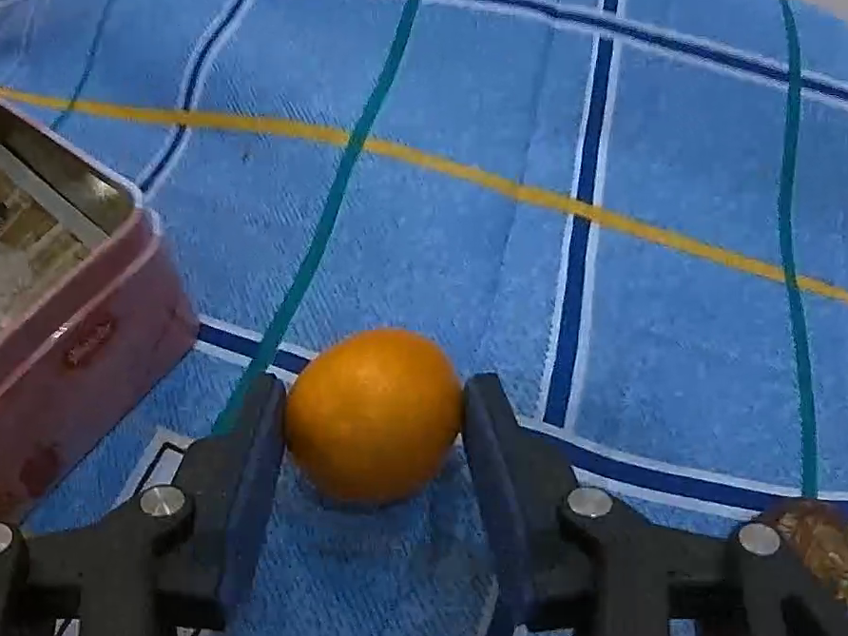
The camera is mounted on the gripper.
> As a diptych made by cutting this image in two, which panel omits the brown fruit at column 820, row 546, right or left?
left
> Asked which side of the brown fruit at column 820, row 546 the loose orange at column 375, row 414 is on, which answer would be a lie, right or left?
right
